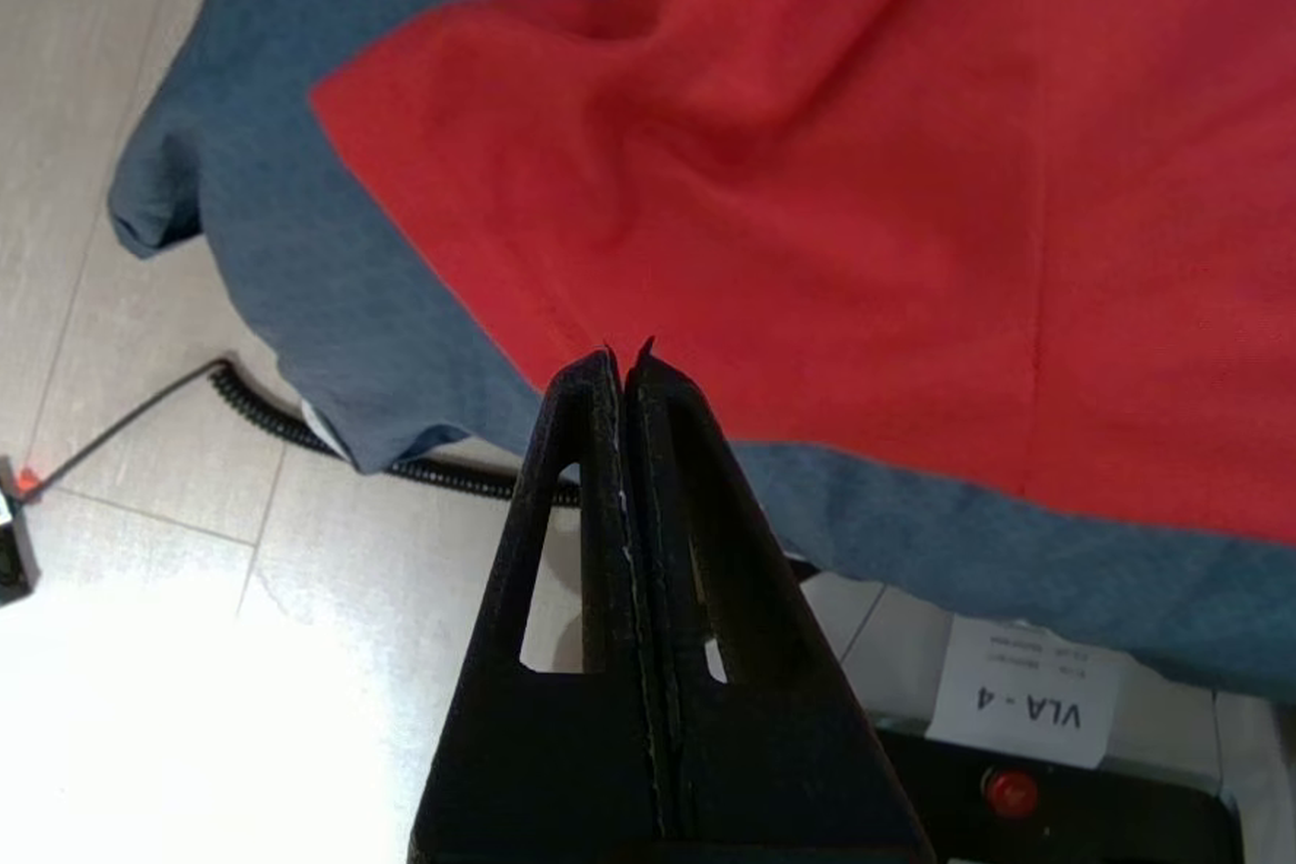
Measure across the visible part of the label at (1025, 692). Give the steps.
Real size ≈ 10.3 cm
Opposite edges: (943, 675), (1116, 711)
Apparent size = √((1116 - 943)² + (711 - 675)²) = 177 px
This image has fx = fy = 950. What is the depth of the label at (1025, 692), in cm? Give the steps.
Distance = focal length × real size / apparent size = 950 × 10.3 / 177 = 55.3 cm
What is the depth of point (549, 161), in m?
0.202
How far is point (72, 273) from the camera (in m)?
0.791
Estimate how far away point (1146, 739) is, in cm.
55.7
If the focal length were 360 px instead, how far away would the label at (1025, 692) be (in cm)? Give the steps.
Distance = focal length × real size / apparent size = 360 × 10.3 / 177 = 20.9 cm
